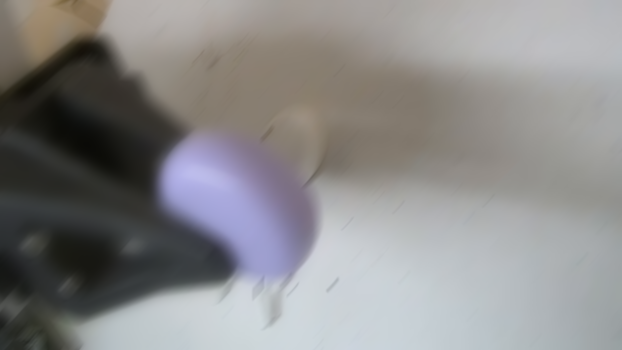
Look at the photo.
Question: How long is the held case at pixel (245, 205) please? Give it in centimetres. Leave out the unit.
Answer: 4.6

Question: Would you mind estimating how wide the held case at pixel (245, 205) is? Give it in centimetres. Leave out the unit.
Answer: 2.9

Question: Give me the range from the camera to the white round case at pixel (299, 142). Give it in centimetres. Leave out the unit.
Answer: 29.7

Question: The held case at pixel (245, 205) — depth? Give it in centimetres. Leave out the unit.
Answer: 12.9

